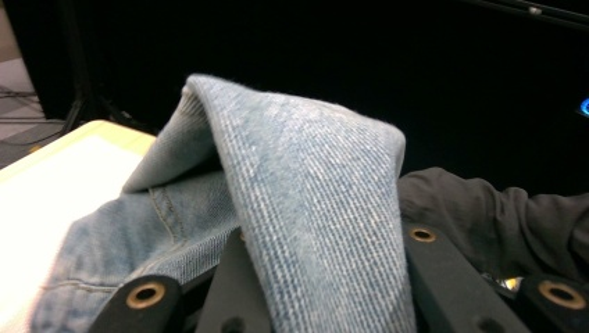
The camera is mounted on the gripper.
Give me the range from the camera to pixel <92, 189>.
0.532 metres

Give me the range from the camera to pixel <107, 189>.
0.539 metres

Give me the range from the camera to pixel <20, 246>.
0.426 metres

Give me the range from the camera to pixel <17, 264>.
0.406 metres

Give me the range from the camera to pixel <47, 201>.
0.493 metres

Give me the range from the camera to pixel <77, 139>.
0.628 metres

